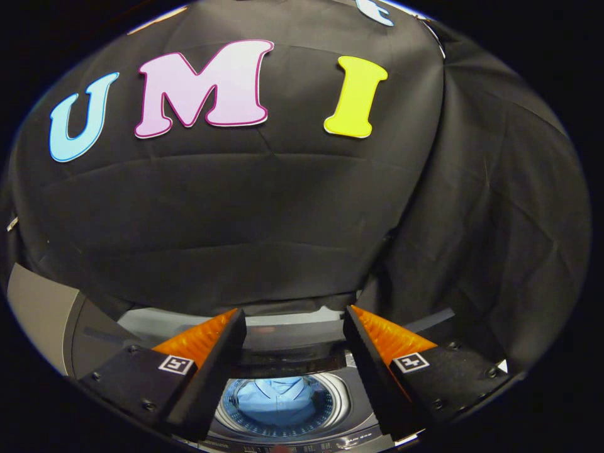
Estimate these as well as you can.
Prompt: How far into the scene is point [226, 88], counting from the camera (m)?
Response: Depth: 0.339 meters.

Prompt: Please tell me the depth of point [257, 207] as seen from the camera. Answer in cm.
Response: That's 57.4 centimeters.

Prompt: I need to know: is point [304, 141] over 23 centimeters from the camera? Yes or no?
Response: yes

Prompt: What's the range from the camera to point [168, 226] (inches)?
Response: About 20.4 inches from the camera.

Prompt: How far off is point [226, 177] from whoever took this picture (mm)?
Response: About 490 millimeters from the camera.

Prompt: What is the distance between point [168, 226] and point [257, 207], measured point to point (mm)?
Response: 280 millimeters

